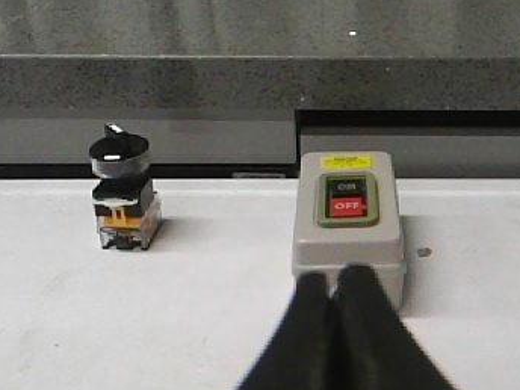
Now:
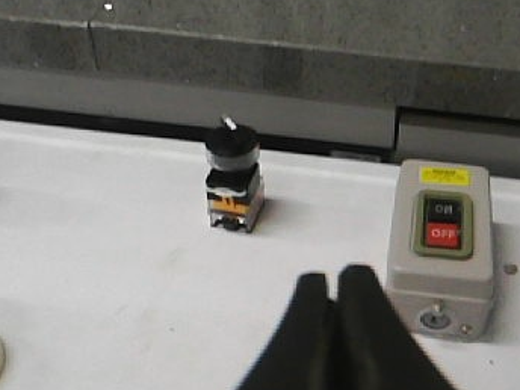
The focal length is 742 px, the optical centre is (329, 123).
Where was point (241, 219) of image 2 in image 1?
[135, 236]
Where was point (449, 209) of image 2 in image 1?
[352, 186]
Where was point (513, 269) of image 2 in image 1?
[426, 252]
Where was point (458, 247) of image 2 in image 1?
[364, 214]
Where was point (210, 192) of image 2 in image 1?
[99, 205]
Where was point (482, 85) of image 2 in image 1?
[376, 77]
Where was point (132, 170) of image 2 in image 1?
[14, 209]
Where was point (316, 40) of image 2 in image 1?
[205, 51]
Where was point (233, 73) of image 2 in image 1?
[121, 93]
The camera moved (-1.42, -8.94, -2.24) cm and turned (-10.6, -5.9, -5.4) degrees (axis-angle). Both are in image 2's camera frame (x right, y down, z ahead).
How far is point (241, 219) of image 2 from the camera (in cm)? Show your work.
In image 1: (135, 236)
Lens distortion: small
Corrected for the turn = (135, 236) rotated by (10.6, 5.9, 5.4) degrees = (213, 82)
Shift in y = 82 - 219 = -137 px
Pixels from centre = 82 - 123 = -41 px
Depth = (focal length * move down - pixels from centre * move ahead) / shift = (742 * (-8.94) - (-41) * (-2.24)) / (-137) = (-6633.48 - 91.84) / (-137) = -6725.32 / (-137) = 49.1 cm
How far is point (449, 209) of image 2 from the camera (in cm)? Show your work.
In image 1: (352, 186)
Lens distortion: small
Corrected for the turn = (352, 186) rotated by (10.6, 5.9, 5.4) degrees = (430, 54)
Shift in y = 54 - 209 = -155 px
Pixels from centre = 54 - 123 = -69 px
Depth = (focal length * move down - pixels from centre * move ahead) / shift = (742 * (-8.94) - (-69) * (-2.24)) / (-155) = (-6633.48 - 154.56) / (-155) = -6788.04 / (-155) = 43.8 cm
